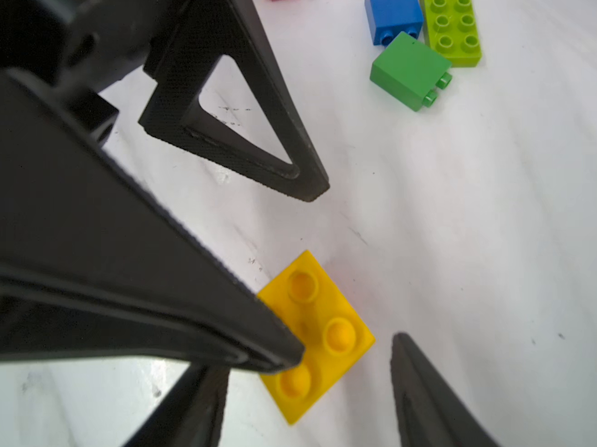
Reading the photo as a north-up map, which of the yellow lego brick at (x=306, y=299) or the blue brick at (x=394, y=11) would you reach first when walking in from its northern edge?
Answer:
the blue brick
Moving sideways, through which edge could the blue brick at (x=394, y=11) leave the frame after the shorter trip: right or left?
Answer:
right
